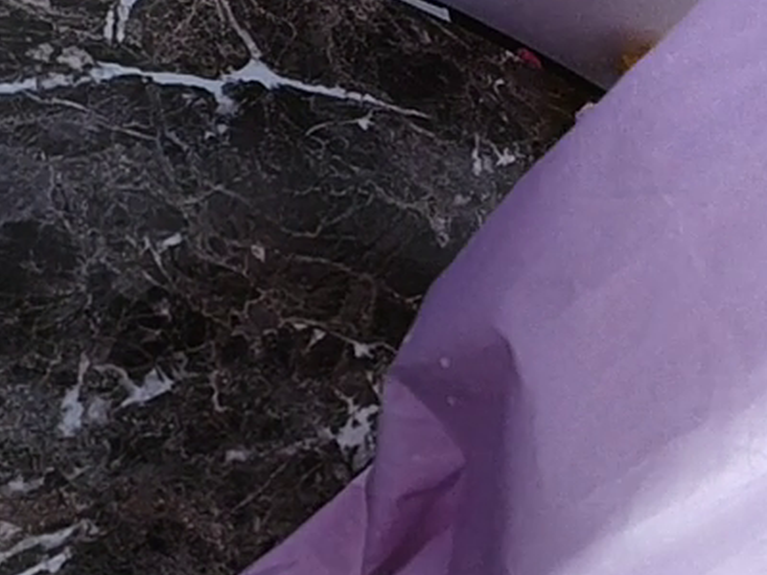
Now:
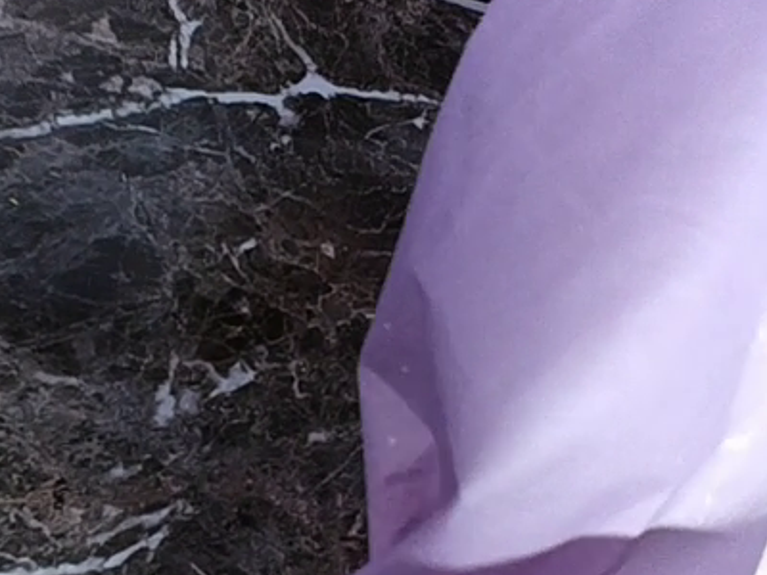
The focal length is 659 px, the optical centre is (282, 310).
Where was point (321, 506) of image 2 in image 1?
[237, 531]
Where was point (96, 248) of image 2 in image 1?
[7, 232]
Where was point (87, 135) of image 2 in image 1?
[7, 105]
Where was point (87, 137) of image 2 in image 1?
[6, 107]
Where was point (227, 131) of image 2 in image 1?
[159, 114]
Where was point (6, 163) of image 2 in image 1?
out of view
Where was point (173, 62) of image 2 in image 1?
[108, 34]
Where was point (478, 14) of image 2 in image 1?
[433, 18]
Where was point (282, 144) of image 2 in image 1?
[218, 134]
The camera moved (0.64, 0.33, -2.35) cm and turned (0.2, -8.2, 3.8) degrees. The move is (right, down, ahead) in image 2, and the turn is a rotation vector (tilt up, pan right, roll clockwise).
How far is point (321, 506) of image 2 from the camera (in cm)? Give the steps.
In image 1: (237, 531)
Lens distortion: too large to triangulate
Depth ~ 25.4 cm
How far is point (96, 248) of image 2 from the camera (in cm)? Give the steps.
In image 1: (7, 232)
Lens distortion: too large to triangulate
Depth ~ 24.7 cm
